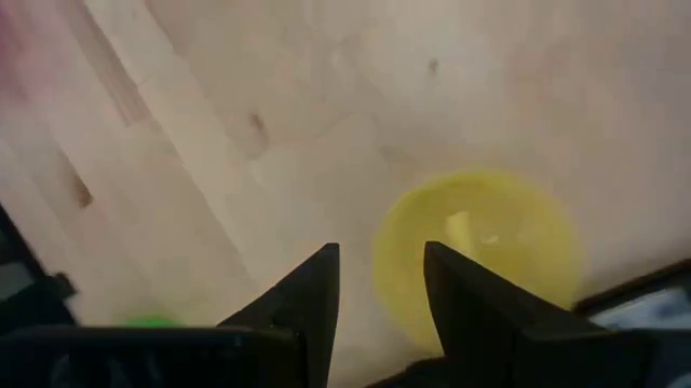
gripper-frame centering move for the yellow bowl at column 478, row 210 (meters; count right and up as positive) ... (+0.080, -0.037)
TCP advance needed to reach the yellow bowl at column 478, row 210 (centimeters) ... 12.5
